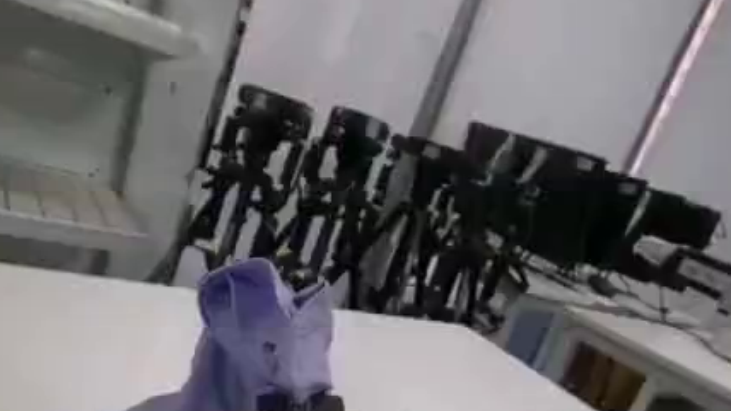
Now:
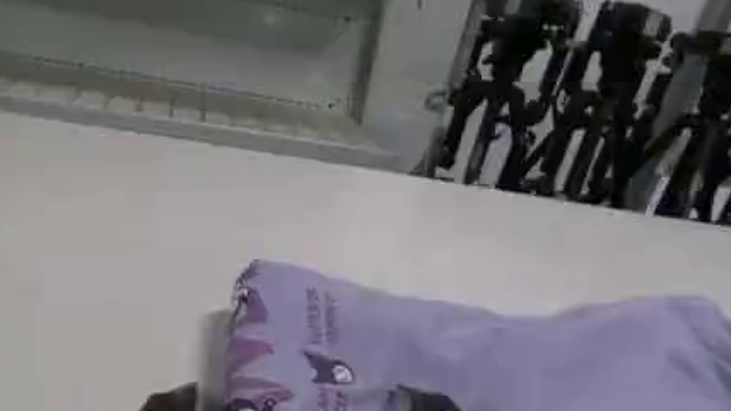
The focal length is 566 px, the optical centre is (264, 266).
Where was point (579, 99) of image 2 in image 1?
[317, 187]
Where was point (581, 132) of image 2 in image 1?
[319, 217]
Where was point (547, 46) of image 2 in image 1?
[288, 139]
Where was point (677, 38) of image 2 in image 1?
[395, 138]
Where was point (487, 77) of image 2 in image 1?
[240, 161]
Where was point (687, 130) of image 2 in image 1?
[405, 215]
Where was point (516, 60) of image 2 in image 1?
[264, 149]
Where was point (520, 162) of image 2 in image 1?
[270, 241]
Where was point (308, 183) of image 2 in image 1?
[10, 303]
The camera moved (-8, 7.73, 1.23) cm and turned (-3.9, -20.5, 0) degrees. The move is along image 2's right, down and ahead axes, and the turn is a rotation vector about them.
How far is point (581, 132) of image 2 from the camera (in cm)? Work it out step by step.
Match in image 1: (319, 217)
Lens distortion: small
With the camera's turn undone = (319, 217) rotated by (3.9, 20.5, 0) degrees = (542, 170)
Parallax in x = 542 - 581 = -39 px
Pixels from centre = 542 - 264 = 278 px
Depth = (focal length × move right - pixels from centre × move ahead) / parallax = (566 × (-8) - 278 × 1.23) / (-39) = (-4528 - 341.94) / (-39) = -4869.94 / (-39) = 124.9 cm
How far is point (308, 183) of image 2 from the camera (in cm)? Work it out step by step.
Match in image 1: (10, 303)
Lens distortion: small
With the camera's turn undone = (10, 303) rotated by (3.9, 20.5, 0) degrees = (228, 263)
Parallax in x = 228 - 308 = -80 px
Pixels from centre = 228 - 264 = -36 px
Depth = (focal length × move right - pixels from centre × move ahead) / parallax = (566 × (-8) - (-36) × 1.23) / (-80) = (-4528 - (-44.28)) / (-80) = -4483.72 / (-80) = 56.0 cm
